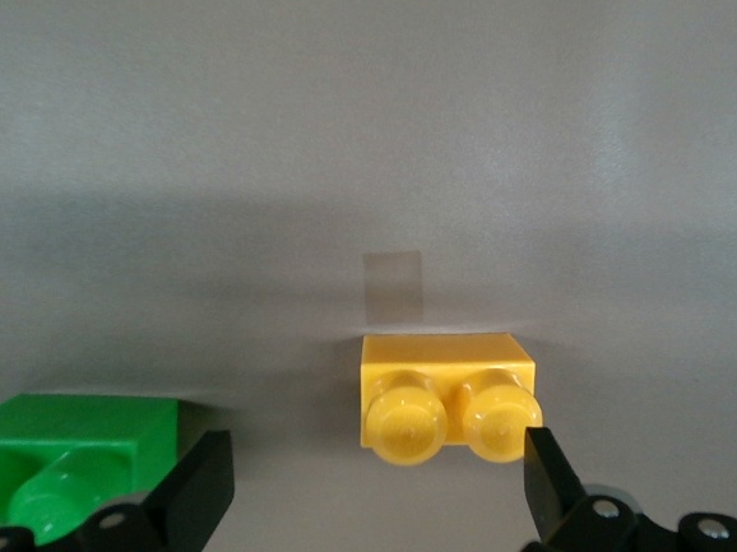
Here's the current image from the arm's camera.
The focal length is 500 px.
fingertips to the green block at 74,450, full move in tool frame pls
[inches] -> left: 4.0, then down: 0.2, then back: 0.0
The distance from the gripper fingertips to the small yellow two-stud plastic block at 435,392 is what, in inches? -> 0.9
